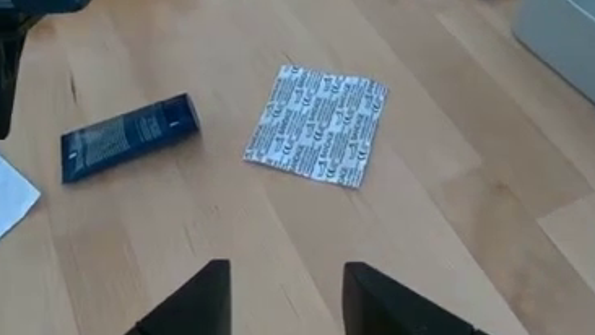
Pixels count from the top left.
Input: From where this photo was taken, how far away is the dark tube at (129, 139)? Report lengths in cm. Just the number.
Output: 36.4
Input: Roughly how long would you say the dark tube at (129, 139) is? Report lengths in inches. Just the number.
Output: 4.0
